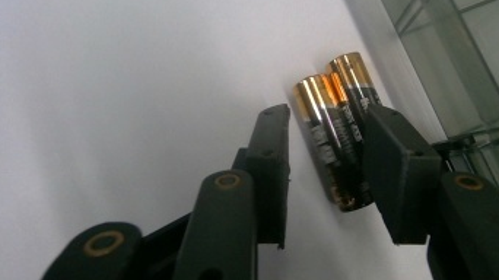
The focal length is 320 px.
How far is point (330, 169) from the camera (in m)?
0.096
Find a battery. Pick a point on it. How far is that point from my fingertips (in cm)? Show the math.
Where the fingertips would meet: at (323, 136), depth ≈ 11.2 cm
Battery: at (315, 89), depth ≈ 11.3 cm
Ahead = object depth − fingertip depth = 11.3 − 11.2 = 0.1 cm
Right of the fingertips ≈ -0.3 cm
Down from the fingertips ≈ -1.7 cm
Straight-line distance = √(ahead² + right² + down²) = √(0.1² + (-0.3)² + (-1.7)²) = 1.7 cm
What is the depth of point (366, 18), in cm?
13.2
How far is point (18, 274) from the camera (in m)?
0.114
